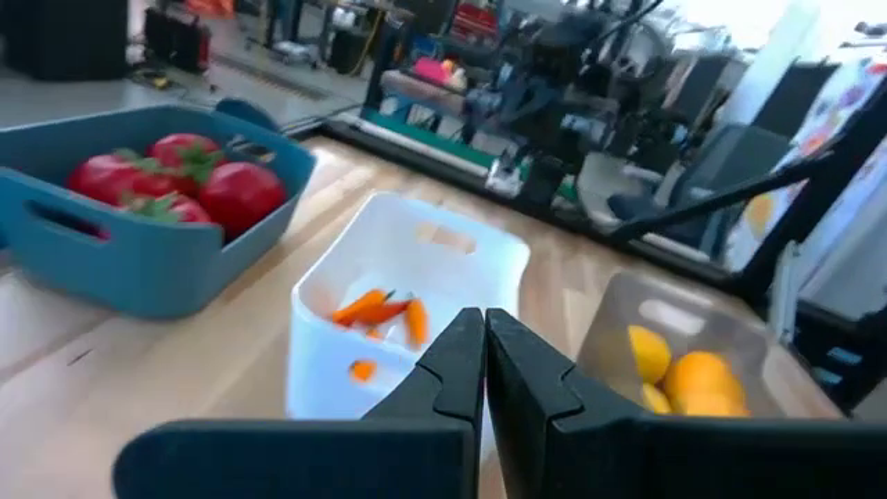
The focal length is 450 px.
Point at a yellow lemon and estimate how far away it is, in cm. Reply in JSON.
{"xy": [652, 348], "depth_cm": 36.8}
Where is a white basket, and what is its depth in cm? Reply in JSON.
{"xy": [380, 257], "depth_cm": 39.5}
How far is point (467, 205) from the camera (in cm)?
66.9
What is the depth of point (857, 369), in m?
0.706
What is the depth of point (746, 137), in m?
2.411
